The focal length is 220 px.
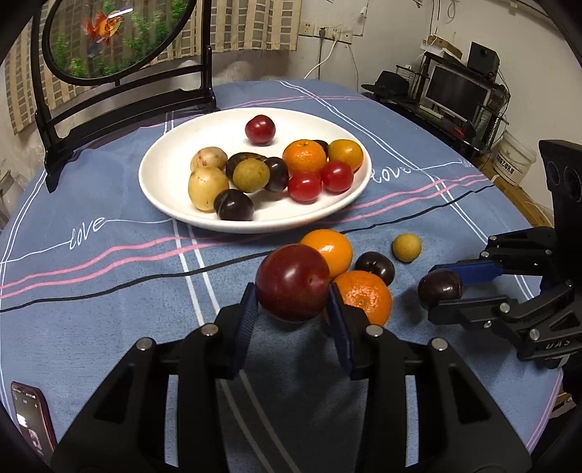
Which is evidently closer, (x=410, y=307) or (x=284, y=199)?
(x=410, y=307)

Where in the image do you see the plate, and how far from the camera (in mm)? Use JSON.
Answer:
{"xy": [163, 203], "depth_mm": 161}

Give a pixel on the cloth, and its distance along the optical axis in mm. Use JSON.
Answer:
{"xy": [109, 291], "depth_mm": 128}

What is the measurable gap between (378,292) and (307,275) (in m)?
0.050

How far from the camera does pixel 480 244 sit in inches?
7.81

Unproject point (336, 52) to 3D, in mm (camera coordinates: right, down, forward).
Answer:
(252, -980, 921)

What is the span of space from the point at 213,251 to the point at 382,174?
8.45 inches

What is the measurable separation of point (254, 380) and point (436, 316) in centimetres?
11.5

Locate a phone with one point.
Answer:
(31, 418)

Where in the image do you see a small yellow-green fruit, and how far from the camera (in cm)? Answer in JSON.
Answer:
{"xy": [407, 247], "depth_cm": 16.7}

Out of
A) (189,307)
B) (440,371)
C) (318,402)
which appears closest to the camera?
(440,371)

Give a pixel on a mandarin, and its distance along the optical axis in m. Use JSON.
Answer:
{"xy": [363, 296], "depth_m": 0.121}

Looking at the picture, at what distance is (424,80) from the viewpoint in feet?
3.460

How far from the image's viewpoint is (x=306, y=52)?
0.877 metres

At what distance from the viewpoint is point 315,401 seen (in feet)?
0.338

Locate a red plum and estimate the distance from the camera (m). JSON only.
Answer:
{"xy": [293, 282], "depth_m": 0.099}

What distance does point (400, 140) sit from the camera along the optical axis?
0.336 meters

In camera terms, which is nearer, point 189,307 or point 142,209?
point 189,307

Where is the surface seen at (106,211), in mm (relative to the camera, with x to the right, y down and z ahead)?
(-196, -20, 177)

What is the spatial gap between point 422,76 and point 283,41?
96.6 cm

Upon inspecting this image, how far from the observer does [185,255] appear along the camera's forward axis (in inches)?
6.18

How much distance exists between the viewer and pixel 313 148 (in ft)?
0.676

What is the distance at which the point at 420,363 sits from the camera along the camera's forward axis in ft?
0.199
